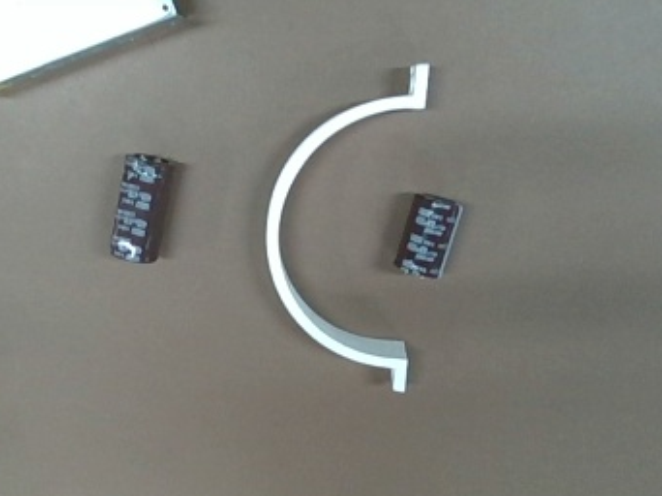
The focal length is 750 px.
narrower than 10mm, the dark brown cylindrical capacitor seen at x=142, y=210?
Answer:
Nope
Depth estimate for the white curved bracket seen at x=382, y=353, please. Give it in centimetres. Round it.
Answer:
47cm, roughly.
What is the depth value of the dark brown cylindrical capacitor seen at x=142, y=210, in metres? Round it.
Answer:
I'd say 0.44m.
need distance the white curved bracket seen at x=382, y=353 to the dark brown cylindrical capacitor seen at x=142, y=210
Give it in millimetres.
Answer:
Somewhere around 172mm.
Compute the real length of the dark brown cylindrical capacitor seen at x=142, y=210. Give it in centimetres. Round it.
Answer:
I'd put the dark brown cylindrical capacitor seen at x=142, y=210 at 6cm.
